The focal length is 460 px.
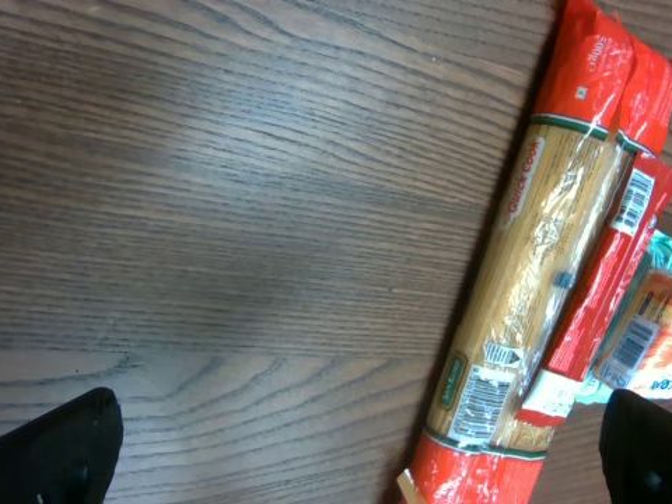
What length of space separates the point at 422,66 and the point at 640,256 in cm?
15.7

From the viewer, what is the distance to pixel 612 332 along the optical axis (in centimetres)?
25.7

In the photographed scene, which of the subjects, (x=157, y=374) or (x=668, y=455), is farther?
(x=157, y=374)

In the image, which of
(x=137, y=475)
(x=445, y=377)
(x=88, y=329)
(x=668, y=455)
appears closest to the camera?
(x=668, y=455)

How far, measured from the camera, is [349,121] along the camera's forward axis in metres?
0.214

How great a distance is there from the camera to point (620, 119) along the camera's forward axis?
224 millimetres

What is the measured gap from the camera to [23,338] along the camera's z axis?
19.0 centimetres

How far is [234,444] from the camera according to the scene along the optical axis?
0.233m

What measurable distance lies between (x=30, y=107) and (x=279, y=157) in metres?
0.096

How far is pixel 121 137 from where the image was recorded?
0.607ft

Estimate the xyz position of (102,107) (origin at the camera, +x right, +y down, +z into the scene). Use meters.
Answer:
(-0.091, -0.057, 0.181)

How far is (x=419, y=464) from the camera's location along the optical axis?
25.9cm

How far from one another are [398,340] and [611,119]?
159 millimetres

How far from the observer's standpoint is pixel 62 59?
173mm

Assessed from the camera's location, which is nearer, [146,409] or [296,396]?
[146,409]

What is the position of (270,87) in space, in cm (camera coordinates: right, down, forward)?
(-2.8, -7.2, 19.9)

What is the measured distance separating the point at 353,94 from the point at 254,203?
69 mm

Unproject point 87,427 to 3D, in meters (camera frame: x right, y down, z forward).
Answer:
(-0.045, 0.032, 0.084)

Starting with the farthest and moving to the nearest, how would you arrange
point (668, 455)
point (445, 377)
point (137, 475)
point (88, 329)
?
point (445, 377) → point (137, 475) → point (88, 329) → point (668, 455)

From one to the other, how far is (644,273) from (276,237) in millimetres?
210

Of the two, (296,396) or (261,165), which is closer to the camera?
(261,165)

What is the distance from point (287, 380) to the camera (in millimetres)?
235

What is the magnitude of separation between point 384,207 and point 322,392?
103 millimetres
